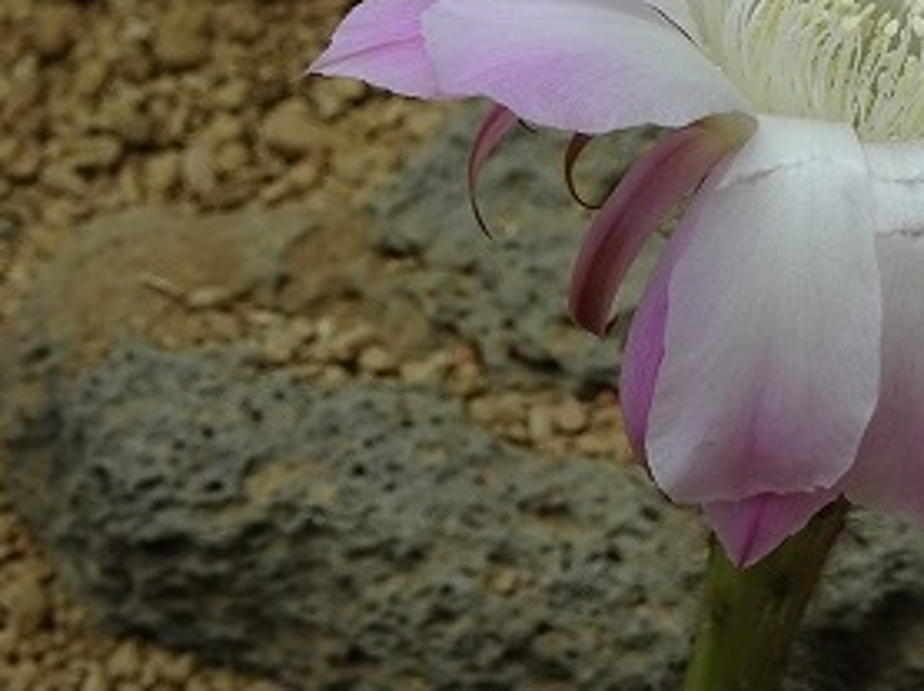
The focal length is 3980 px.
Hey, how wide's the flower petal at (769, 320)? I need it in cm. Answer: about 2.3 cm
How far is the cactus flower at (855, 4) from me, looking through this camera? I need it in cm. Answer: about 48.2 cm
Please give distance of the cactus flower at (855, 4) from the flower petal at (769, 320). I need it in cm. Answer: about 7.0 cm
